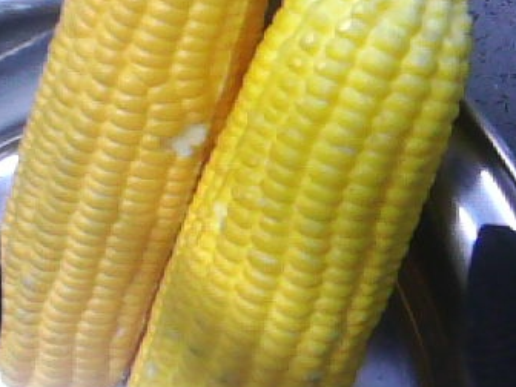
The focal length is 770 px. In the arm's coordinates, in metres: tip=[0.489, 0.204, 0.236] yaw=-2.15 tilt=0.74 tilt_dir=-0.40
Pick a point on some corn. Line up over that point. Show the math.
Corn: pixel (317, 180)
Going straight down, the gripper lands at: (253, 291)
Offset right in the image ≈ 0.012 m
Offset up in the image ≈ 0.017 m
Image right, in the arm's axes = (cos(yaw), sin(yaw)) = (cos(-2.15), sin(-2.15)) = (-0.547, -0.837)
Image up, in the arm's axes = (-sin(yaw), cos(yaw)) = (0.837, -0.547)
Move = offset right × image right + offset up × image up = 0.012 × (-0.547, -0.837) + 0.017 × (0.837, -0.547) = (0.008, -0.019) m
Goal = tip + move = (0.489, 0.204) + (0.008, -0.019) = (0.497, 0.185) m
Distance to move = √(0.008² + (-0.019)²) = 0.021 m
Lined up before moving (within 0.02 m)? 0.021 ≥ 0.02, so no
